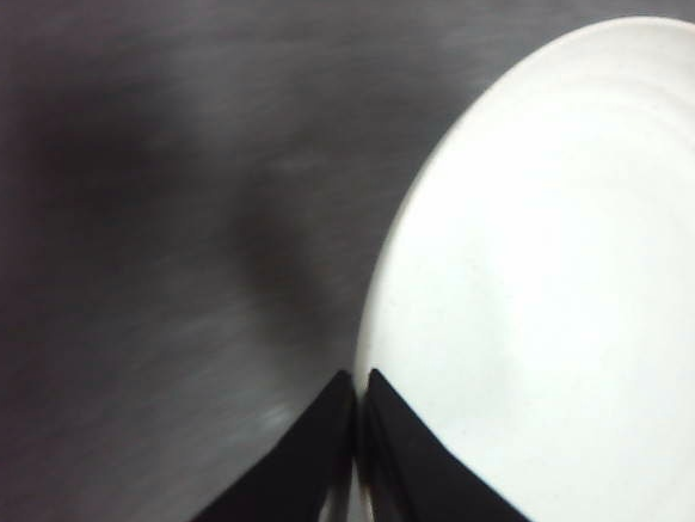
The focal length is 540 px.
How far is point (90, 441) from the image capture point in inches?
9.63

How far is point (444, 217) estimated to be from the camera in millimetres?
135

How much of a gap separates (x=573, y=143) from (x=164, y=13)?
0.25 m

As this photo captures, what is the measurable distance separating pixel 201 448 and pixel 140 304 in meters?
0.07

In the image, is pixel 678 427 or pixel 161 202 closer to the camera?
pixel 678 427

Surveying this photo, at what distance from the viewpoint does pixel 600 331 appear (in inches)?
6.37

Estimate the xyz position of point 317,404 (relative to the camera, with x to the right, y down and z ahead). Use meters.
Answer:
(-0.006, 0.027, 0.104)

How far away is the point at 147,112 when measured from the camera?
292 mm

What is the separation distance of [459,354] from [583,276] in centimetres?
5.0

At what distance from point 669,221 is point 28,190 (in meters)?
0.27

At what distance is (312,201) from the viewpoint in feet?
1.03

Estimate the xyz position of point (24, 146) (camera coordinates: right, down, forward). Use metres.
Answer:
(-0.156, -0.056, 0.267)

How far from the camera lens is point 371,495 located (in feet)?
0.35

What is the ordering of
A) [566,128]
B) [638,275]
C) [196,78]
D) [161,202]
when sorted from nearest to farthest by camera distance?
[566,128] < [638,275] < [161,202] < [196,78]

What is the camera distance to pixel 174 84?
0.30 metres

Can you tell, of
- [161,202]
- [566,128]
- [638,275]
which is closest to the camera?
[566,128]

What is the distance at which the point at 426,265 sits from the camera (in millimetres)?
133

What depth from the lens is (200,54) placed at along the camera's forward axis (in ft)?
1.02

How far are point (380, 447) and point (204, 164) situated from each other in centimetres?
23.6

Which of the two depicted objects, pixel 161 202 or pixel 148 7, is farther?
pixel 148 7

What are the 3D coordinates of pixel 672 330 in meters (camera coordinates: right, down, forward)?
(0.107, 0.023, 0.177)

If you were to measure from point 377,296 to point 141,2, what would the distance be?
0.883 ft

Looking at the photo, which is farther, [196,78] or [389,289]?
[196,78]
